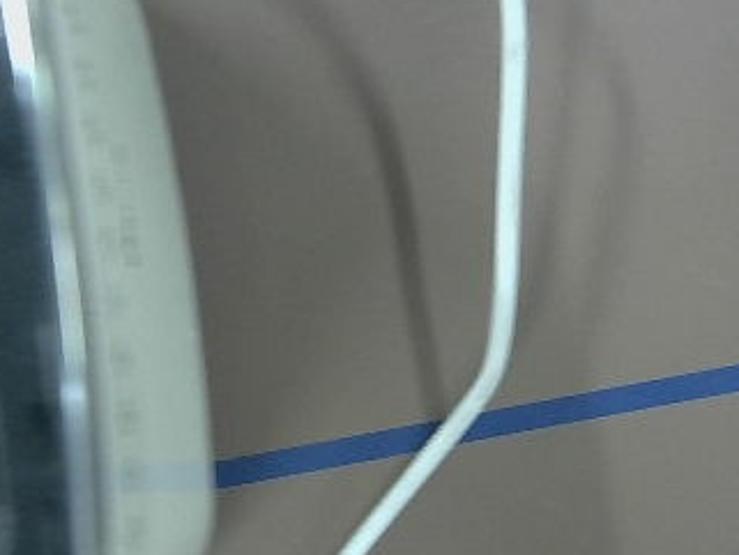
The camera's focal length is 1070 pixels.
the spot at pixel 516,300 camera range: 39.5 centimeters
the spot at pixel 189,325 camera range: 35.6 centimeters
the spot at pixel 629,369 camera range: 39.3 centimeters
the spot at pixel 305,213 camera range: 39.8 centimeters
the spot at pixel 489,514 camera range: 38.7 centimeters
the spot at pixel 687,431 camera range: 39.0 centimeters
